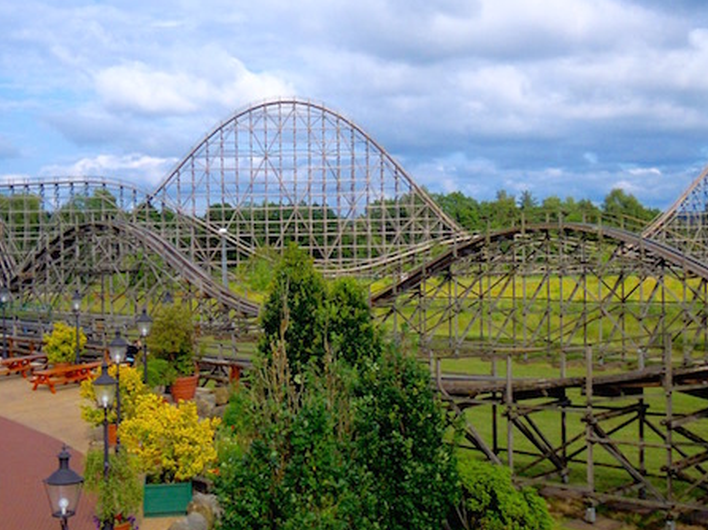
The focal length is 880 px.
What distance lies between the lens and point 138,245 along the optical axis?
28.9m

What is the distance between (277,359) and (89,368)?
14.7m

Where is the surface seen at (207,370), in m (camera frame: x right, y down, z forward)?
(-3.91, 2.81, 23.35)

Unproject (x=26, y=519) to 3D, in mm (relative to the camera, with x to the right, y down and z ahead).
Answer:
(-4690, 3647, 12441)

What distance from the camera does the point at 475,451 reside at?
18.7 m

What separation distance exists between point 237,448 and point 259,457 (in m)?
1.14

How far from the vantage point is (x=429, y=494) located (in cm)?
1130

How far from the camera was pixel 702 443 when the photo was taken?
14915 millimetres

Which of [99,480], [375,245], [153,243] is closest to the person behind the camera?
[99,480]

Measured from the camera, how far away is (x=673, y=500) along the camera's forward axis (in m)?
14.2

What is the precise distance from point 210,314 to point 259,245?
9.68m

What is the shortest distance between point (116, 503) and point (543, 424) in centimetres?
1369

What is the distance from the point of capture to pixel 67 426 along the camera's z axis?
59.7 ft

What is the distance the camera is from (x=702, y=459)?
573 inches

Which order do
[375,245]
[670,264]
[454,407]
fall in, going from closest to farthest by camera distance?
[454,407]
[670,264]
[375,245]

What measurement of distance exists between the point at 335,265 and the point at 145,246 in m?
7.92

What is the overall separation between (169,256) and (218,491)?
19730 millimetres

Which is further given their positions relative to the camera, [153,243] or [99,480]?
[153,243]

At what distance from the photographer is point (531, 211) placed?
2257 inches

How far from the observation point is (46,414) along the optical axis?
19.2 meters

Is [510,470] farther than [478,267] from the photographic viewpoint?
No

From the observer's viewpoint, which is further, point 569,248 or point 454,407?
point 569,248

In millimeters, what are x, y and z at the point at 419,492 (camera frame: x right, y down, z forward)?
(835, 2906, 11307)
